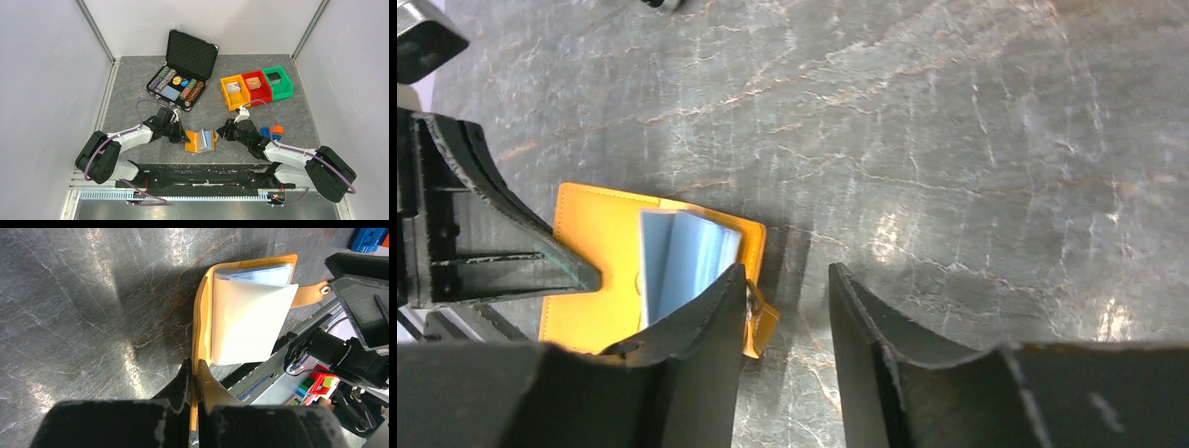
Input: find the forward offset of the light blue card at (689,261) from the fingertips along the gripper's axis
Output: Still 3.1 centimeters.
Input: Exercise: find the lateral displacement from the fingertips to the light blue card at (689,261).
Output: It comes to 4.9 centimeters to the left.
